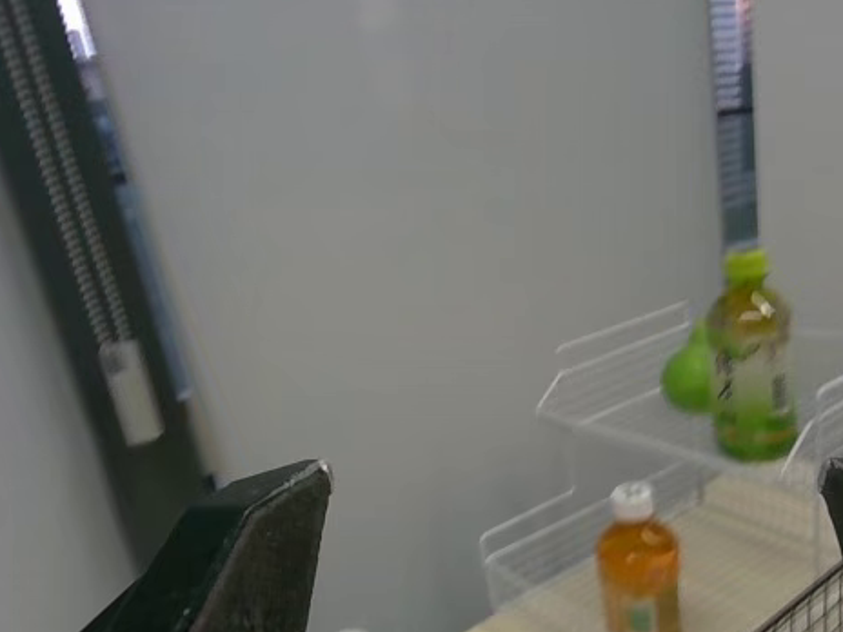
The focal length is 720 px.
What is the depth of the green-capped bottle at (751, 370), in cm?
53.8
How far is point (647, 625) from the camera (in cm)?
52.3
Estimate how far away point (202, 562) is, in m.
0.07
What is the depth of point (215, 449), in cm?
63.9
